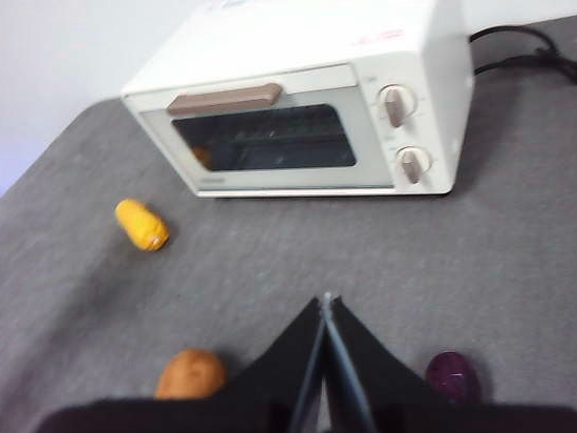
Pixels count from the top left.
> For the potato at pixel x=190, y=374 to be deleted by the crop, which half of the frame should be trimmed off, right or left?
left
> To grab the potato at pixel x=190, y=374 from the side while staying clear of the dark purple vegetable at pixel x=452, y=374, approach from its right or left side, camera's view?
left
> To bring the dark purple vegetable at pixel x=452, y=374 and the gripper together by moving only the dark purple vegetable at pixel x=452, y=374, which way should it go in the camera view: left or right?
left
